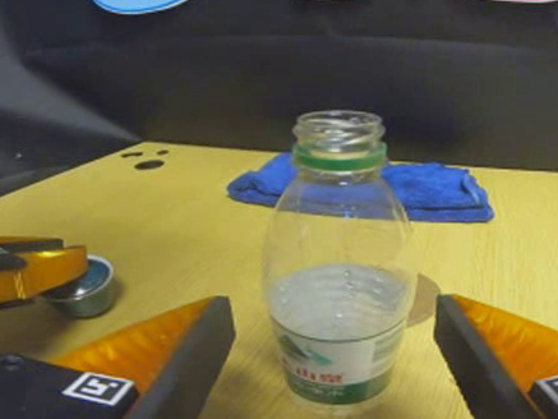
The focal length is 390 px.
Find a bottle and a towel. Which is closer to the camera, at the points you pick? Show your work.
Bottle: at (340, 276), depth ≈ 15.0 cm
Towel: at (437, 189), depth ≈ 52.3 cm
Compare the depths: 15.0 < 52.3
Answer: bottle
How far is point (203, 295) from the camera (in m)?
0.330
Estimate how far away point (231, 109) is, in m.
0.668
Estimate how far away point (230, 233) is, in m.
0.446
